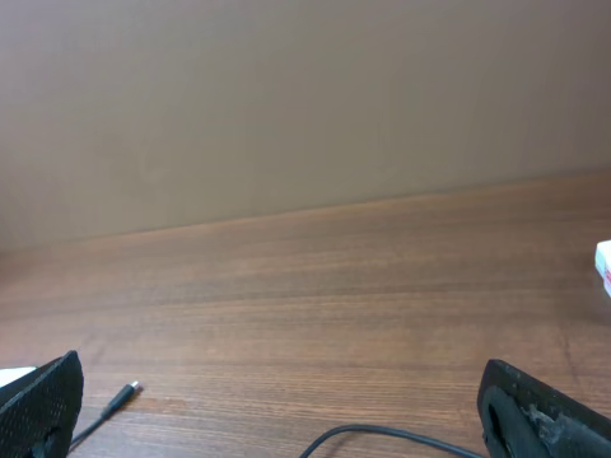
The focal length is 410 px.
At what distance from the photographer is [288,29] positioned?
536mm

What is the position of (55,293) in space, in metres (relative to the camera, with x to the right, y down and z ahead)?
(-0.383, 0.098, 0.607)

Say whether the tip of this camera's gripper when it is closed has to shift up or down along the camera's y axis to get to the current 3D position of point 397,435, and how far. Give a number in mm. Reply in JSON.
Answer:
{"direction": "down", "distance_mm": 104}

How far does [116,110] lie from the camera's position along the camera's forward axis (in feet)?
2.103

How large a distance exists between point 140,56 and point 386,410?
0.569 m

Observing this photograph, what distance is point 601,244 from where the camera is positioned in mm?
370

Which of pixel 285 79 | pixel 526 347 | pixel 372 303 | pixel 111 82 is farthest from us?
pixel 111 82

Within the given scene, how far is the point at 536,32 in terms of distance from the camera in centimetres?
48.7

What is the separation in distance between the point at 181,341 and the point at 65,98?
0.479m

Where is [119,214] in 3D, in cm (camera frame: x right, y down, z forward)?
(-34.6, -2.7, 74.5)

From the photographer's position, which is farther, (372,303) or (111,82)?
(111,82)

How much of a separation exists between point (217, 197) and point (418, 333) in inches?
16.98

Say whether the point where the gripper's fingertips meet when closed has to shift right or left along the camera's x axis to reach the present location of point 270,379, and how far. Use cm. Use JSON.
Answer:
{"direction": "left", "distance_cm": 2.4}

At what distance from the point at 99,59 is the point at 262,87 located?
260mm

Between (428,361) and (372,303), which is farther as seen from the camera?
(372,303)

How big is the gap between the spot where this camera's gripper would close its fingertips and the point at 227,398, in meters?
0.275

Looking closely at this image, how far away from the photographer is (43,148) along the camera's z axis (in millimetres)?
707

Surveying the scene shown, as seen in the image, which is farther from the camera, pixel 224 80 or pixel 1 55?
pixel 1 55

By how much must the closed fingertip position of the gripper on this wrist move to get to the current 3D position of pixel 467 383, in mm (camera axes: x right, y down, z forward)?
(122, 77, 208)

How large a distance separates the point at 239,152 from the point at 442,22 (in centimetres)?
32.4

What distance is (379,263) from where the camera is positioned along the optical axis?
0.470 meters

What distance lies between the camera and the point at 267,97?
584mm

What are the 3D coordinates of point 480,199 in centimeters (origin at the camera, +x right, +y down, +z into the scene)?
(22.6, -3.9, 54.8)

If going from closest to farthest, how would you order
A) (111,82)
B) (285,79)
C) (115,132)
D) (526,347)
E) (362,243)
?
(526,347) < (362,243) < (285,79) < (111,82) < (115,132)

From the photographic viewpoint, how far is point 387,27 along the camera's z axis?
513 millimetres

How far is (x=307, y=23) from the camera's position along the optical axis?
528mm
